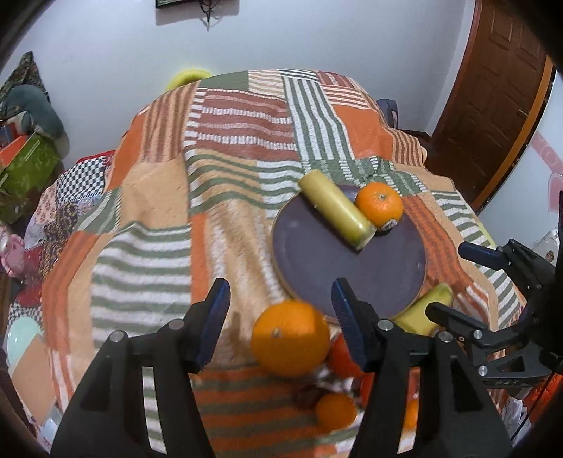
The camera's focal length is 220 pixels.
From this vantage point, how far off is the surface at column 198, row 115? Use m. Maybe 0.320 m.
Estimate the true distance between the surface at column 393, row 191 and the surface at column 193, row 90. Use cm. That's roughly 40.4 cm.
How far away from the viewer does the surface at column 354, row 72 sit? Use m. Depth: 1.091 m.
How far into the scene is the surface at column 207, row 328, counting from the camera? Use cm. Depth: 7.4 cm.
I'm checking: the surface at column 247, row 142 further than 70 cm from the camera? no
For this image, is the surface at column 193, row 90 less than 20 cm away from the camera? no
